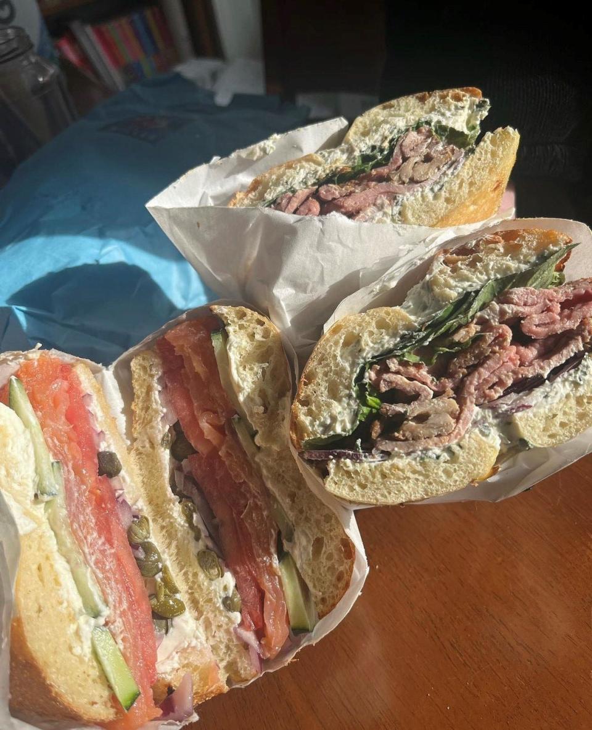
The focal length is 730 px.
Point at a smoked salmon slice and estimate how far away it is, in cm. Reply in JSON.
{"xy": [227, 478], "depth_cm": 23.4}
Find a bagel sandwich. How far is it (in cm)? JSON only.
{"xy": [235, 480], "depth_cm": 23.2}
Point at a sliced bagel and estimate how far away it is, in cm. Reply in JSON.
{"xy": [277, 457], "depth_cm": 22.8}
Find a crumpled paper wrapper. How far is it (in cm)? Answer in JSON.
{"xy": [280, 241], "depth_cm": 23.6}
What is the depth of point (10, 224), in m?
0.337
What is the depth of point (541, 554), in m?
0.244
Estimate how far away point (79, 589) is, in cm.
20.1
